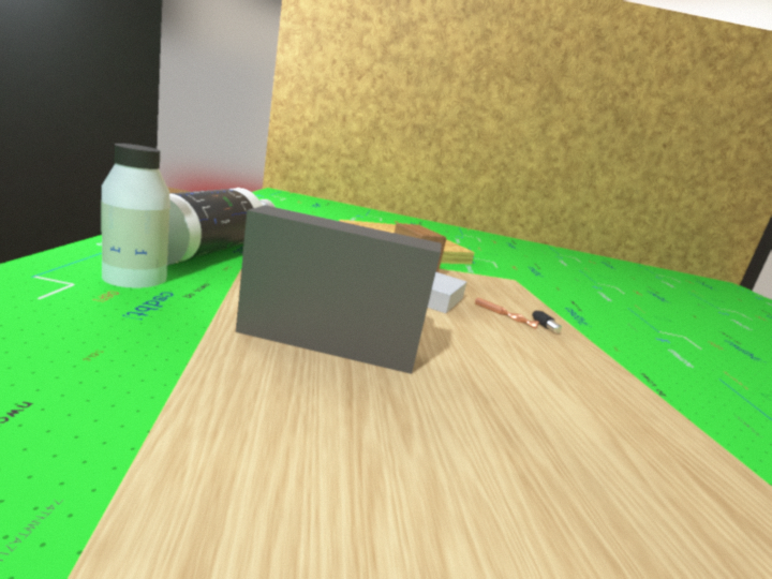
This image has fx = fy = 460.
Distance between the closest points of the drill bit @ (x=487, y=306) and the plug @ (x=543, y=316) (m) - 0.007 metres
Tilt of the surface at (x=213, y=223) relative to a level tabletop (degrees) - 73 deg
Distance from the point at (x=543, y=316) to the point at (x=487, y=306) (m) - 0.054 metres
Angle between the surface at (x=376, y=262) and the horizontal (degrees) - 90 deg
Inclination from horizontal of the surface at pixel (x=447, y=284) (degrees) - 0 deg
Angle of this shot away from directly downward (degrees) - 72 deg
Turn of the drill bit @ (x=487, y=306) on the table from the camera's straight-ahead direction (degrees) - 53 deg
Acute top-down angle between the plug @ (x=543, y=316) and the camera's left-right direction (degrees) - 71 deg
